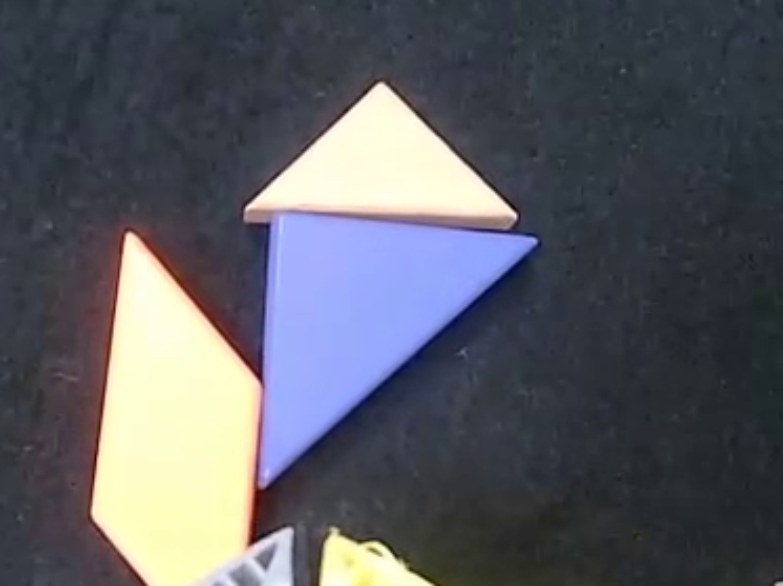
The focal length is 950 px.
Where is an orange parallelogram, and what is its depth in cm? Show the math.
Pixel: (175, 479)
Endpoints: (104, 410), (256, 429)
Span in pixels = √((256 − 104)² + (429 − 410)²) = 153 px
True span ≈ 2.6 cm
Depth = focal length × true span ÷ span in pixels = 950 × 2.6 ÷ 153 = 16.1 cm
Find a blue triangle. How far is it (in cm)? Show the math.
Pixel: (362, 290)
Endpoints: (273, 222), (400, 365)
Span in pixels = √((400 − 273)² + (365 − 222)²) = 191 px
True span ≈ 3.3 cm
Depth = focal length × true span ÷ span in pixels = 950 × 3.3 ÷ 191 = 16.4 cm
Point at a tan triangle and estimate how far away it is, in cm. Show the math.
Pixel: (378, 164)
Endpoints: (379, 216), (383, 82)
Span in pixels = √((383 − 379)² + (216 − 82)²) = 134 px
True span ≈ 2.4 cm
Depth = focal length × true span ÷ span in pixels = 950 × 2.4 ÷ 134 = 17.0 cm
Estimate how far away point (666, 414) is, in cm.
17.7
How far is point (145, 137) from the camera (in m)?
0.170
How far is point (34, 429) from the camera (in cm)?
16.0
